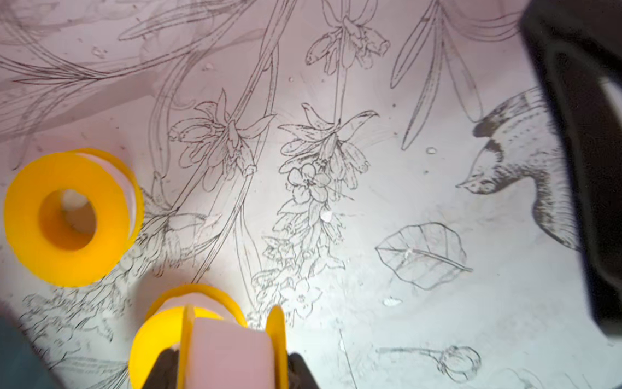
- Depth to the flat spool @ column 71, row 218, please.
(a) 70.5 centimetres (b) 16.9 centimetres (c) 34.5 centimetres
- b
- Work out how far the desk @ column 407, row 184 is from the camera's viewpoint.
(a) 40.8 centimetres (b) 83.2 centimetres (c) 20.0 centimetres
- c
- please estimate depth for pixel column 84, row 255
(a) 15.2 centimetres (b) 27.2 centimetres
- a
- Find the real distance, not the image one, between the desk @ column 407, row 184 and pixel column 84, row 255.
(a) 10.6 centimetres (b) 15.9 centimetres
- b
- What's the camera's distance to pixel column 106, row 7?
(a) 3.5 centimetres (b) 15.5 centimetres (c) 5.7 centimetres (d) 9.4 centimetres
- b
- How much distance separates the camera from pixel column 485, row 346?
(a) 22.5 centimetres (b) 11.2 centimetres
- a
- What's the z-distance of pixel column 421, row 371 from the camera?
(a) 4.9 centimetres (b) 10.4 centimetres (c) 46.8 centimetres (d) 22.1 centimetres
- d
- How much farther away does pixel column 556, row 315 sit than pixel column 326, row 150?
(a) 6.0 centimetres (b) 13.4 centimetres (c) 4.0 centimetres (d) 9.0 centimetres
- c
